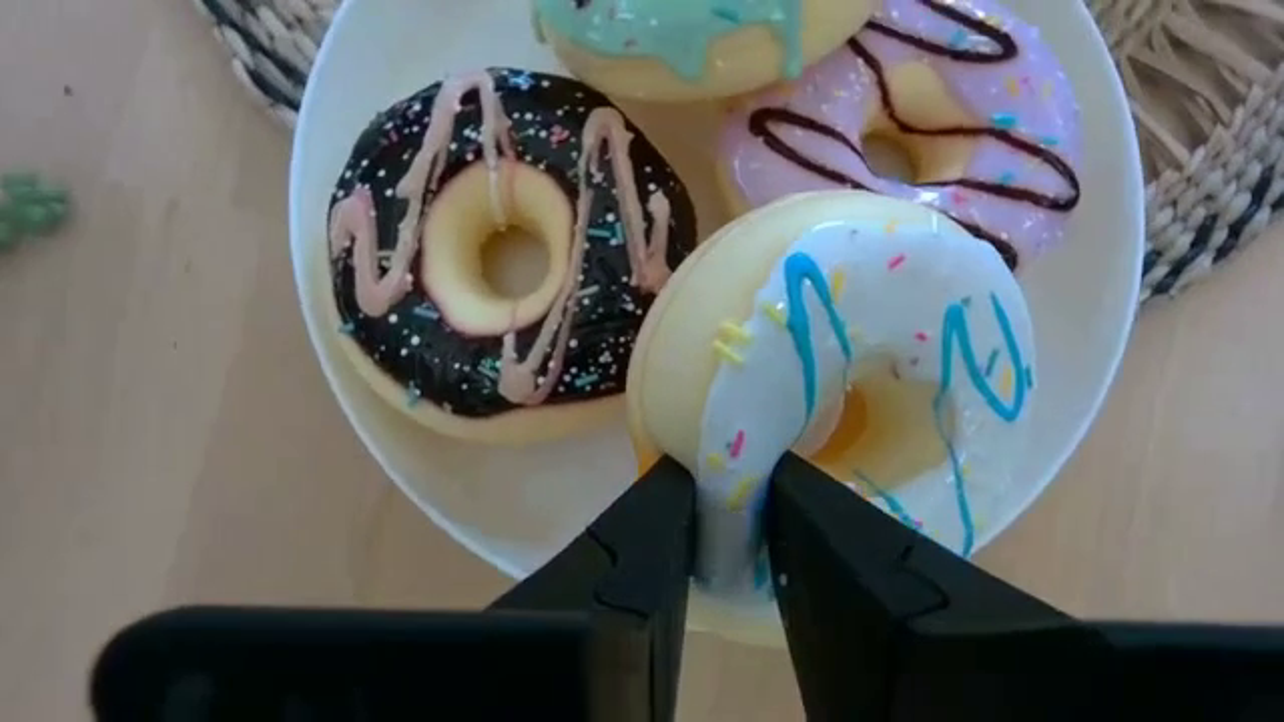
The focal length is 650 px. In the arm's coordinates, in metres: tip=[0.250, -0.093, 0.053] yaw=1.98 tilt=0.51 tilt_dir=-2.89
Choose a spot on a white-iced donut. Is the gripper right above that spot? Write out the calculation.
White-iced donut: pixel (863, 382)
Where the gripper would land: (708, 482)
Error right in the picture ~ 0.023 m
Error up in the picture ~ 0.016 m
Picture right, in the arm's axes = (cos(yaw), sin(yaw)) = (cos(1.98), sin(1.98)) = (-0.398, 0.917)
Picture up, in the arm's axes = (-sin(yaw), cos(yaw)) = (-0.917, -0.398)
Move = error right * picture right + error up * picture up = 0.023 * (-0.398, 0.917) + 0.016 * (-0.917, -0.398) = (-0.024, 0.015) m
Target = tip + move = (0.250, -0.093) + (-0.024, 0.015) = (0.226, -0.078) m
Distance to move = sqrt((-0.024)**2 + 0.015**2) = 0.028 m
Lined up (within 0.02 m)? 0.028 >= 0.02, so no
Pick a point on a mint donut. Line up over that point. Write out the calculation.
Mint donut: pixel (701, 31)
Where the gripper would land: (708, 482)
Error right in the picture ~ -0.002 m
Error up in the picture ~ 0.077 m
Picture right, in the arm's axes = (cos(yaw), sin(yaw)) = (cos(1.98), sin(1.98)) = (-0.398, 0.917)
Picture up, in the arm's axes = (-sin(yaw), cos(yaw)) = (-0.917, -0.398)
Move = error right * picture right + error up * picture up = -0.002 * (-0.398, 0.917) + 0.077 * (-0.917, -0.398) = (-0.070, -0.032) m
Target = tip + move = (0.250, -0.093) + (-0.070, -0.032) = (0.180, -0.125) m
Distance to move = sqrt((-0.070)**2 + (-0.032)**2) = 0.077 m
Lined up before the move (within 0.02 m)? 0.077 >= 0.02, so no
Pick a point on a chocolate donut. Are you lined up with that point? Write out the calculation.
Chocolate donut: pixel (502, 239)
Where the gripper would land: (708, 482)
Error right in the picture ~ -0.039 m
Error up in the picture ~ 0.048 m
Picture right, in the arm's axes = (cos(yaw), sin(yaw)) = (cos(1.98), sin(1.98)) = (-0.398, 0.917)
Picture up, in the arm's axes = (-sin(yaw), cos(yaw)) = (-0.917, -0.398)
Move = error right * picture right + error up * picture up = -0.039 * (-0.398, 0.917) + 0.048 * (-0.917, -0.398) = (-0.028, -0.055) m
Target = tip + move = (0.250, -0.093) + (-0.028, -0.055) = (0.222, -0.148) m
Distance to move = sqrt((-0.028)**2 + (-0.055)**2) = 0.062 m
Lined up (within 0.02 m)? 0.062 >= 0.02, so no
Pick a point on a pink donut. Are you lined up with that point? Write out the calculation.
Pink donut: pixel (943, 111)
Where the gripper would land: (708, 482)
Error right in the picture ~ 0.055 m
Error up in the picture ~ 0.079 m
Picture right, in the arm's axes = (cos(yaw), sin(yaw)) = (cos(1.98), sin(1.98)) = (-0.398, 0.917)
Picture up, in the arm's axes = (-sin(yaw), cos(yaw)) = (-0.917, -0.398)
Move = error right * picture right + error up * picture up = 0.055 * (-0.398, 0.917) + 0.079 * (-0.917, -0.398) = (-0.094, 0.019) m
Target = tip + move = (0.250, -0.093) + (-0.094, 0.019) = (0.156, -0.074) m
Distance to move = sqrt((-0.094)**2 + 0.019**2) = 0.096 m
Lined up (within 0.02 m)? 0.096 >= 0.02, so no
